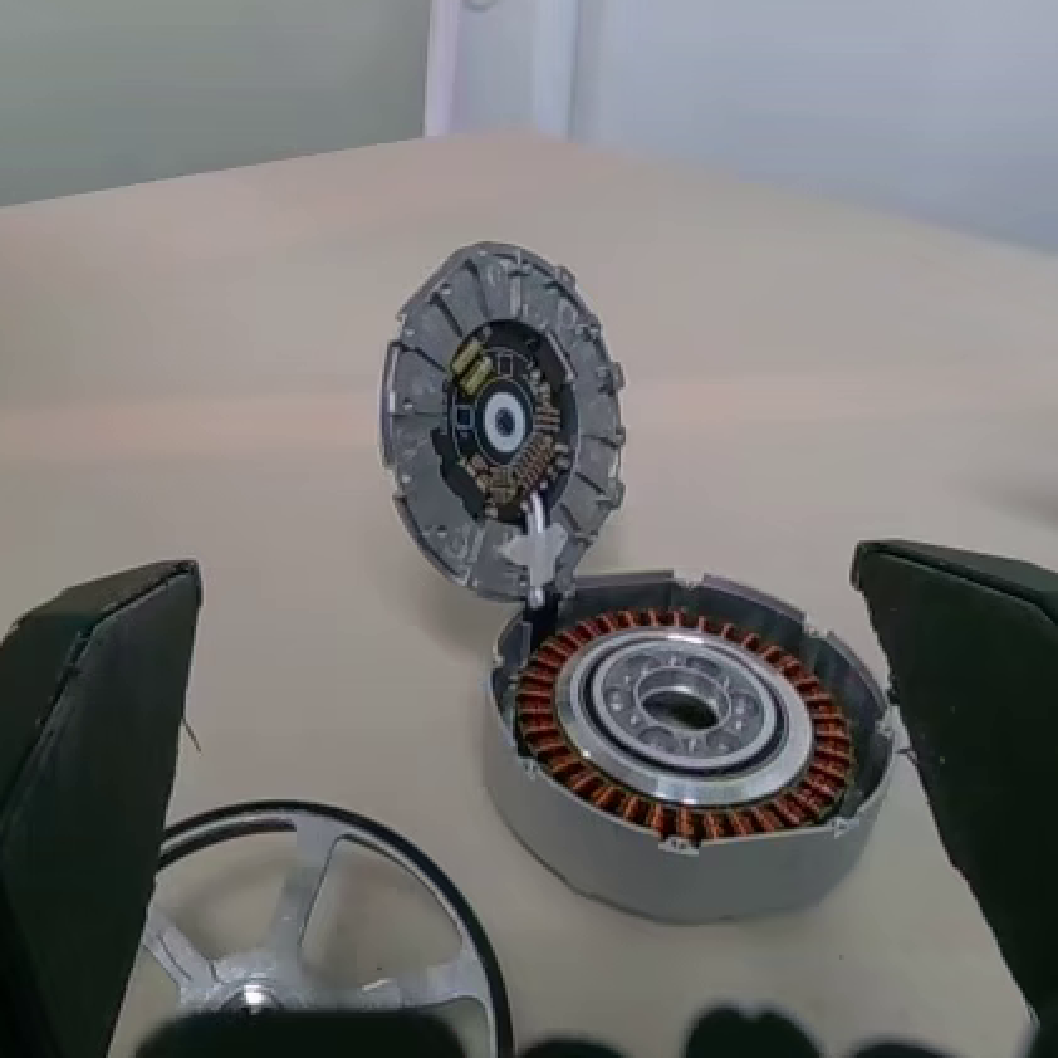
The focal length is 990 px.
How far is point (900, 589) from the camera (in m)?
0.094
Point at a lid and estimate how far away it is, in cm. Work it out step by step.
Pixel: (503, 428)
Endpoints: (503, 245), (503, 599)
Size in the image = 599 - 245 = 354 px
Physical size ≈ 8.9 cm
Depth = focal length * physical size / size in the image = 990 * 8.9 / 354 = 24.9 cm
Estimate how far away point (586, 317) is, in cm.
27.1
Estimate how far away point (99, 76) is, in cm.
90.5
